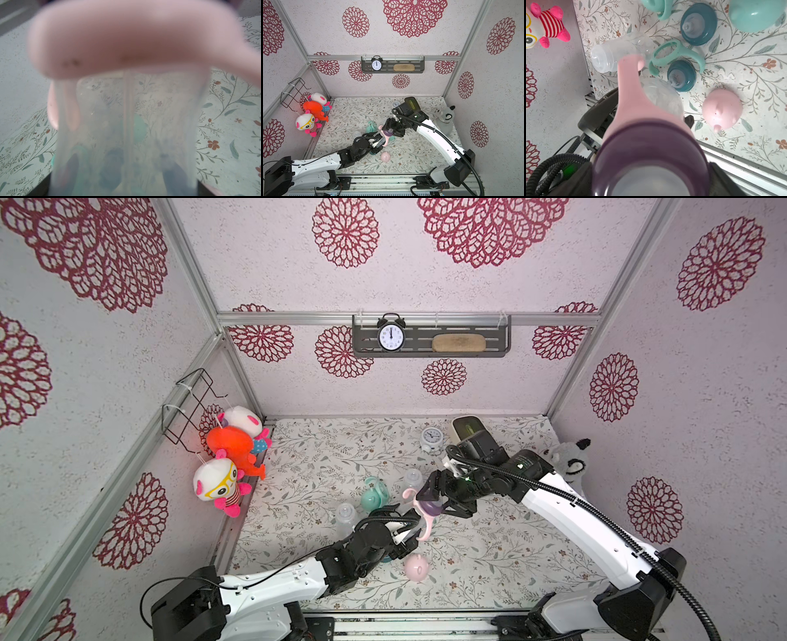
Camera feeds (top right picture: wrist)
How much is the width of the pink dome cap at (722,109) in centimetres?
Probably around 7 cm.
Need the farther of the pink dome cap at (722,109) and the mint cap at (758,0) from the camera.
I'd go with the pink dome cap.
